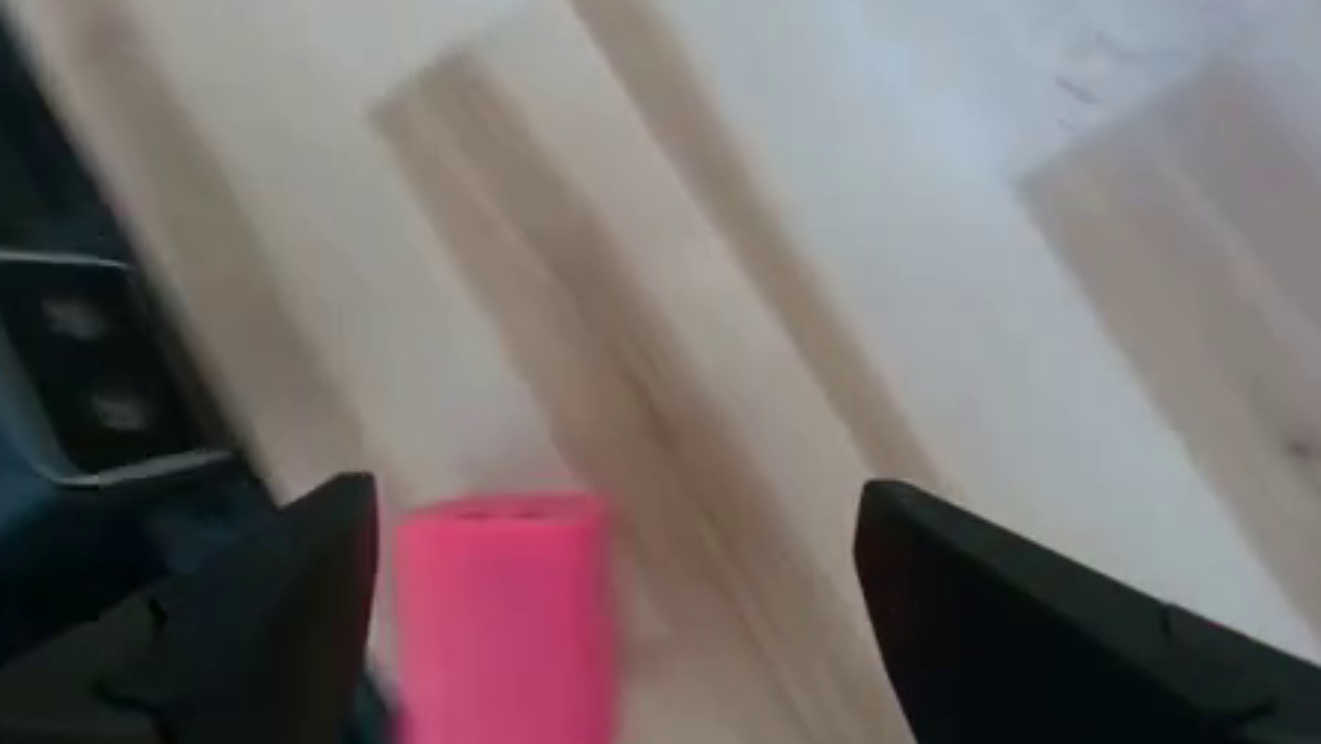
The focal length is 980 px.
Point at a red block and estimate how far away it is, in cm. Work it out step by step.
Pixel: (506, 625)
Endpoints: (399, 638), (611, 633)
Size in pixels = √((611 - 399)² + (638 - 633)²) = 212 px
Actual size ≈ 3.1 cm
Distance from the camera = focal length × actual size / size in pixels = 980 × 3.1 / 212 = 14.3 cm
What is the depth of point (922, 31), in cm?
15.4
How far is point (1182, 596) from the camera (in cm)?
14.8
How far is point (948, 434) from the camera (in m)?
0.15
